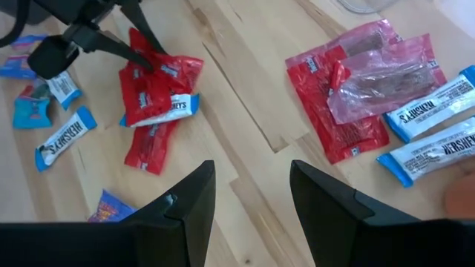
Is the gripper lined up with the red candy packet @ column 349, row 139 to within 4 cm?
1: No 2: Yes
1

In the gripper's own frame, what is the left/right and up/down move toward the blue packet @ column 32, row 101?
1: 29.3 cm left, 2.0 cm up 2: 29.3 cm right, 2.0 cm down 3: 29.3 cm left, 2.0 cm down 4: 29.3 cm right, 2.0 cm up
3

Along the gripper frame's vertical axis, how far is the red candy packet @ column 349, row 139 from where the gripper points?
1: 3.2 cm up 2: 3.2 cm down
2

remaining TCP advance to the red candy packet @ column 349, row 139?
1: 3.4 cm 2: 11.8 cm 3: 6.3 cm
2

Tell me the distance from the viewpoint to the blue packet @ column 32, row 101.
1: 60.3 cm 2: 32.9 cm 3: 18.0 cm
2

